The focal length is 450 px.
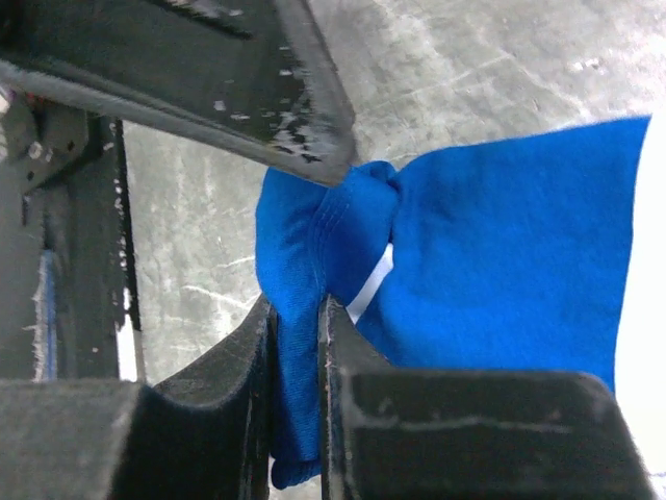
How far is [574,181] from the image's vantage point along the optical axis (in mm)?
126

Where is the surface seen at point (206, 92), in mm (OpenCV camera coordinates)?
(-26, -33, 92)

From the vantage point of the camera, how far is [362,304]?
147mm

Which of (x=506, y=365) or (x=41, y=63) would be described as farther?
(x=506, y=365)

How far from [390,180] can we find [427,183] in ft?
0.044

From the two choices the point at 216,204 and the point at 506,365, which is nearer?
the point at 506,365

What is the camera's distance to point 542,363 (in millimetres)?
115

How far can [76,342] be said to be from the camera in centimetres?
23.1

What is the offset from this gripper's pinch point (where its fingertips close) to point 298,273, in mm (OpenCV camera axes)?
(-2, -11, -23)

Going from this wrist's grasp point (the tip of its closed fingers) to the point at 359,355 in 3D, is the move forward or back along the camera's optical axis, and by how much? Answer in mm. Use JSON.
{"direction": "back", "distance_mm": 56}

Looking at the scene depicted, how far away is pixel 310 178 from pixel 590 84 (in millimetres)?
99

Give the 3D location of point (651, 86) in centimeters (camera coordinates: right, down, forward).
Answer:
(9.3, -4.8, 13.2)

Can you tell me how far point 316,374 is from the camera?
115mm

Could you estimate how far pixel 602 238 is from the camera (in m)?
0.116

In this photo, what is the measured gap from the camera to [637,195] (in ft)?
0.384

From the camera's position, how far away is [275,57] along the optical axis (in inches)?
3.55

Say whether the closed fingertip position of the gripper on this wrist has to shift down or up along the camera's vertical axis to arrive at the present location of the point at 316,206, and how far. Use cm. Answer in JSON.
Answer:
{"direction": "up", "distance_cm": 3.1}

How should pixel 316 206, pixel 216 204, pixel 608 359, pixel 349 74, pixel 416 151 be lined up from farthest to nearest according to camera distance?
pixel 216 204 > pixel 349 74 > pixel 416 151 > pixel 316 206 > pixel 608 359

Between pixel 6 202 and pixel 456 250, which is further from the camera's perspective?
pixel 6 202

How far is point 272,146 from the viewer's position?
0.321ft

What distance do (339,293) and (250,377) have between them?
0.211 ft

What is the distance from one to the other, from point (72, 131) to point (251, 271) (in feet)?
0.524

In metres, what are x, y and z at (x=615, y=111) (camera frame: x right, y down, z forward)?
(0.084, -0.041, 0.135)

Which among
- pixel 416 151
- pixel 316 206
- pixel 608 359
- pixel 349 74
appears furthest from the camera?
pixel 349 74

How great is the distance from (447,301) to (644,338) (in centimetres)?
4.8

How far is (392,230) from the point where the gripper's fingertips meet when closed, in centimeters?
3.7

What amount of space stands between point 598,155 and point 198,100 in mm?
108
